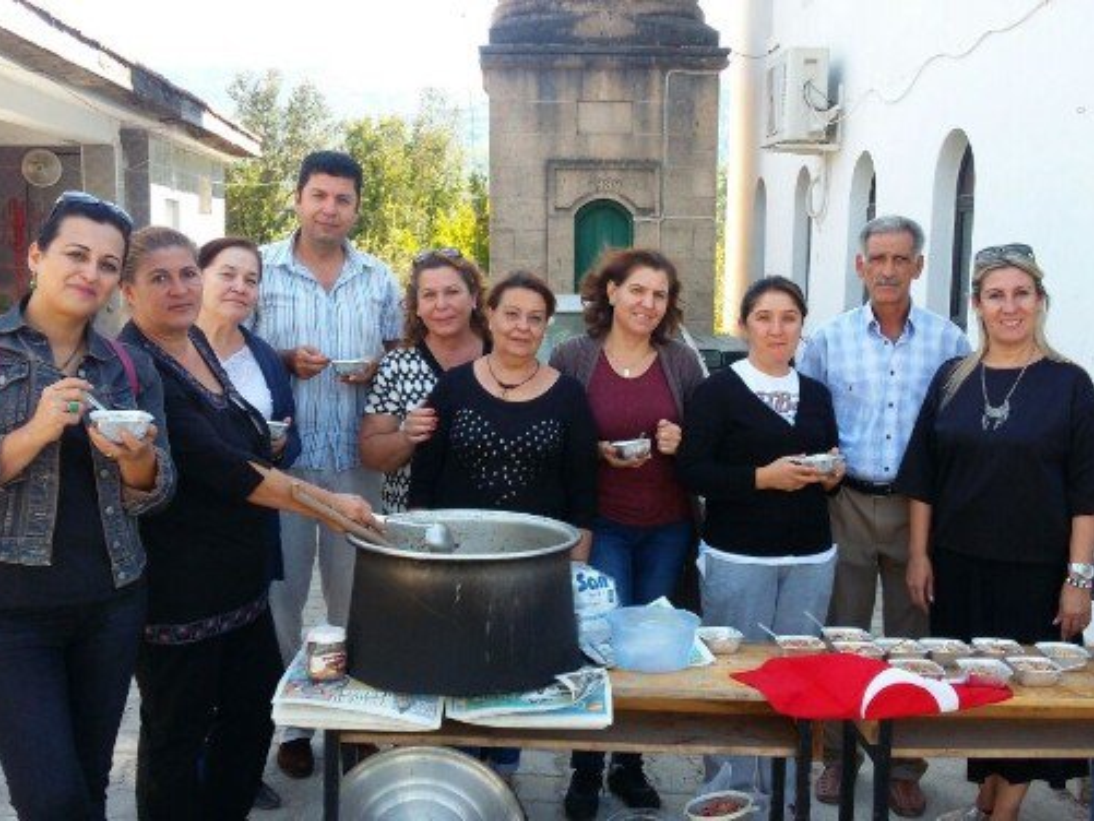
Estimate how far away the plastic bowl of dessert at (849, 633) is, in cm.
362.7
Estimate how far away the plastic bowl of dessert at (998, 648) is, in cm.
352.8
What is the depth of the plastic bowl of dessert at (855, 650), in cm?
348.1
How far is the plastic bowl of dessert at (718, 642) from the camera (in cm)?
354.3
